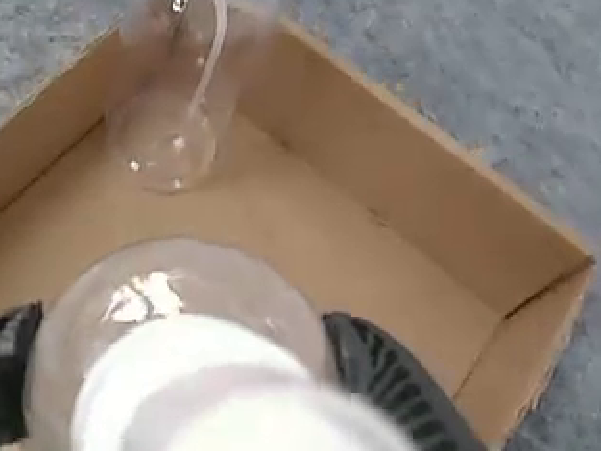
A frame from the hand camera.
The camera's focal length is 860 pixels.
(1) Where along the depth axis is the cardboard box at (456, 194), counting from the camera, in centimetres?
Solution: roughly 28.4 cm
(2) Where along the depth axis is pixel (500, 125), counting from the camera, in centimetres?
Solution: roughly 35.5 cm
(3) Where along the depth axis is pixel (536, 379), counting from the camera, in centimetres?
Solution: roughly 24.1 cm
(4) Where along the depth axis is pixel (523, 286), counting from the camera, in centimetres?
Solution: roughly 29.4 cm
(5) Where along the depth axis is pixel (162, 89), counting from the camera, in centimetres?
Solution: roughly 24.4 cm
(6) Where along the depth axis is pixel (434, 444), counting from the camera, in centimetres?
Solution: roughly 10.1 cm
